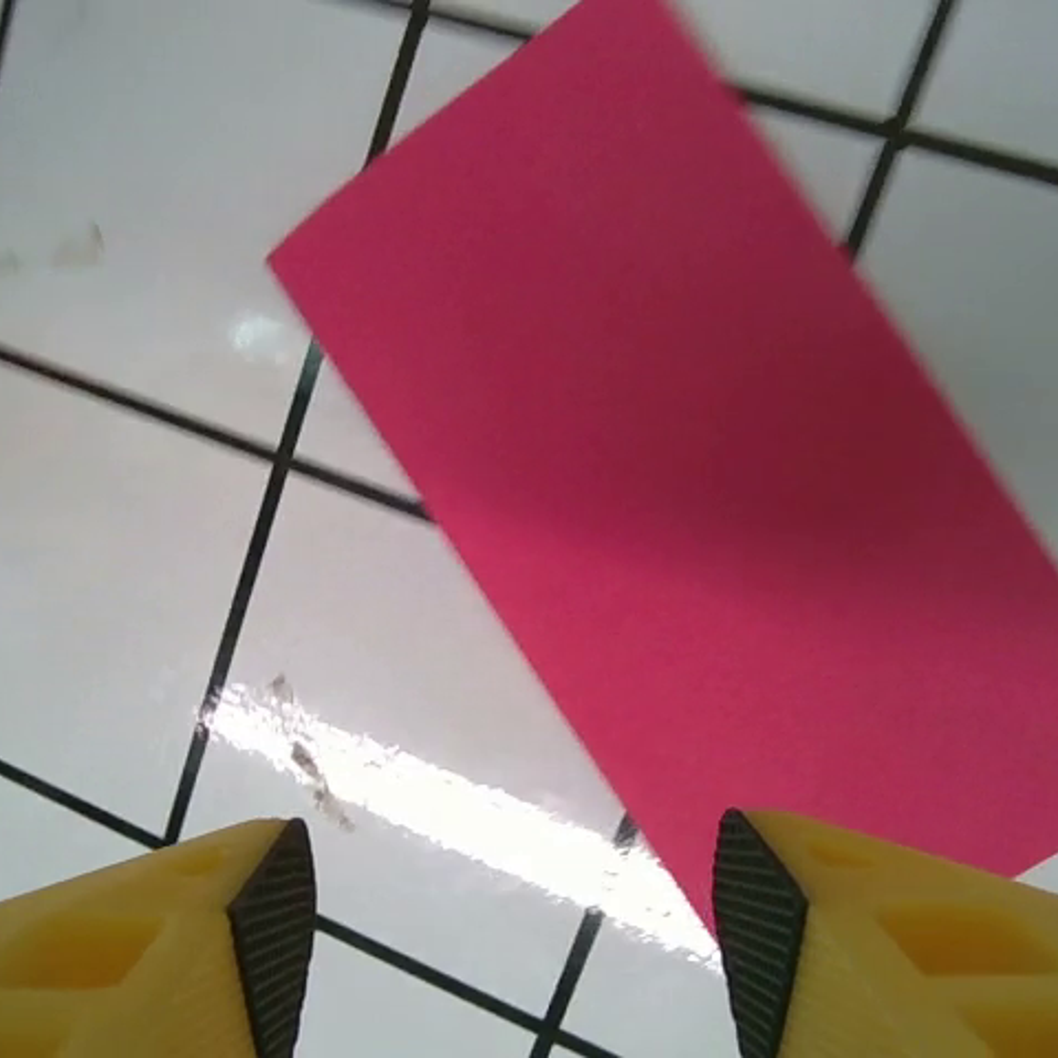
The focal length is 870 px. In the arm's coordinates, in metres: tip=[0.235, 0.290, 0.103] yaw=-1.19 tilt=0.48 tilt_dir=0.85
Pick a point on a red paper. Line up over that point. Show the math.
Red paper: pixel (695, 468)
Spot straight below the gripper: (613, 684)
Gap right in the picture ≈ 0.017 m
Gap up in the picture ≈ 0.045 m
Picture right, in the arm's axes = (cos(yaw), sin(yaw)) = (cos(-1.19), sin(-1.19)) = (0.372, -0.928)
Picture up, in the arm's axes = (-sin(yaw), cos(yaw)) = (0.928, 0.372)
Move = gap right × picture right + gap up × picture up = 0.017 × (0.372, -0.928) + 0.045 × (0.928, 0.372) = (0.048, 0.001) m
Goal = tip + move = (0.235, 0.290) + (0.048, 0.001) = (0.283, 0.291) m
Distance to move = √(0.048² + 0.001²) = 0.048 m
Lined up before moving (within 0.02 m)? 0.048 ≥ 0.02, so no
